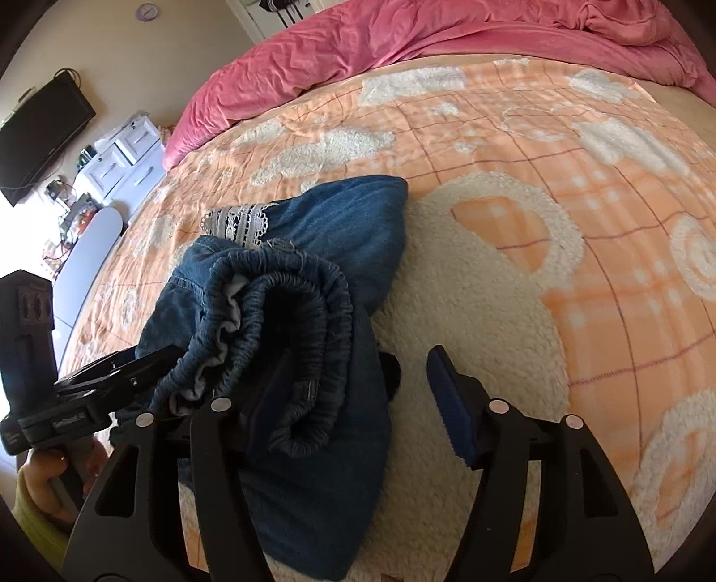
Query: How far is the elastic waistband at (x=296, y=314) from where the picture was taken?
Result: 10.9 cm
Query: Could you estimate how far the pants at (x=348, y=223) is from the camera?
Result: 15.0 cm
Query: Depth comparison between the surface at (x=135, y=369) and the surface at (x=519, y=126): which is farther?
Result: the surface at (x=519, y=126)
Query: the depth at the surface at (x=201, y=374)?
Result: 9.1 cm
